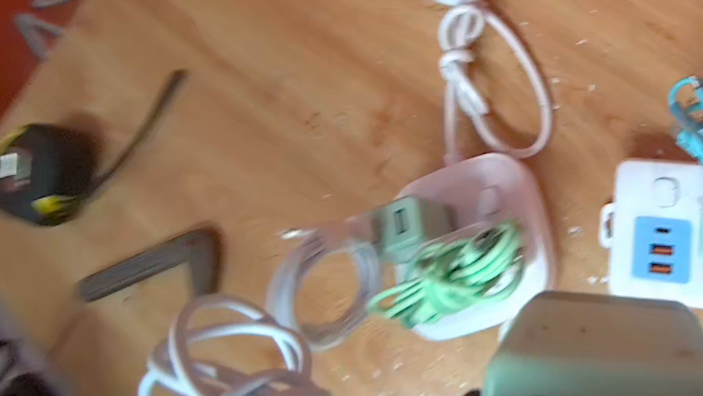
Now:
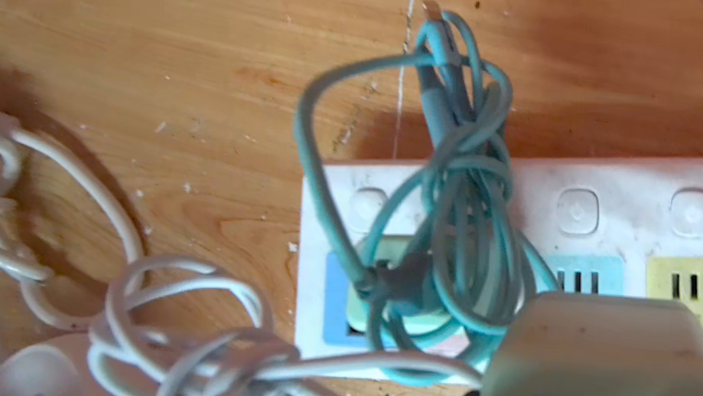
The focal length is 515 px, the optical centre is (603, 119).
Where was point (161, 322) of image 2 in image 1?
[551, 170]
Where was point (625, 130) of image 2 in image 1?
out of view
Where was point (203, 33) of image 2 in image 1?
out of view
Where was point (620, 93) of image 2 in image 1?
out of view
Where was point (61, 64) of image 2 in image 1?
out of view
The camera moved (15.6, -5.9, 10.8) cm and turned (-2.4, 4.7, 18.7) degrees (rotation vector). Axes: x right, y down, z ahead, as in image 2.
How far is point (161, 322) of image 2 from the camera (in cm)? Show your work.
Same point in image 1: (551, 170)
Lens distortion: small, but non-square pixels can throw off triangulation
Depth ≈ 24.6 cm
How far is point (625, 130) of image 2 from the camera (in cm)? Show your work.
Same point in image 1: out of view, so can't triangulate
Depth ≈ 22.3 cm
